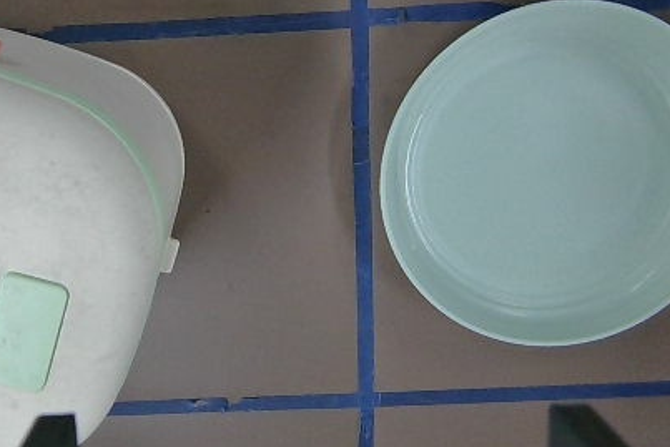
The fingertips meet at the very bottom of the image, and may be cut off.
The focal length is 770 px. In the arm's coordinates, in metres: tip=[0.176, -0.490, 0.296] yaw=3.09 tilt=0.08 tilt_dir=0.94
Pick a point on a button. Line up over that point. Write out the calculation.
Button: at (27, 311)
Going straight down, the gripper lands at: (295, 163)
Error right in the picture ≈ -0.100 m
Error up in the picture ≈ -0.020 m
Picture right, in the arm's axes = (cos(yaw), sin(yaw)) = (cos(3.09), sin(3.09)) = (-0.999, 0.052)
Picture up, in the arm's axes = (-sin(yaw), cos(yaw)) = (-0.052, -0.999)
Move = error right × picture right + error up × picture up = -0.100 × (-0.999, 0.052) + (-0.020) × (-0.052, -0.999) = (0.101, 0.015) m
New position = tip + move = (0.176, -0.490) + (0.101, 0.015) = (0.277, -0.475) m
Distance to move = √(0.101² + 0.015²) = 0.102 m
Lined up to begin with (within 0.02 m)? 0.102 ≥ 0.02, so no
